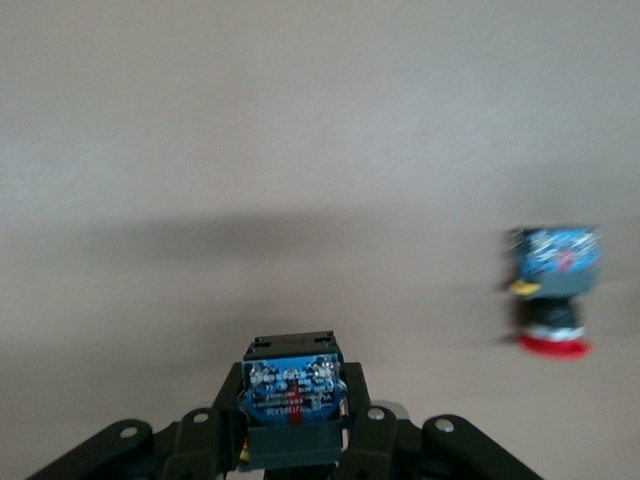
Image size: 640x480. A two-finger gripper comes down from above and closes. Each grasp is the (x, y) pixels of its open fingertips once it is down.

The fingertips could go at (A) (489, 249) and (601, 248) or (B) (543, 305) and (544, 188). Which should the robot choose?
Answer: A

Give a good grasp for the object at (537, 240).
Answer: [[485, 277], [601, 237]]

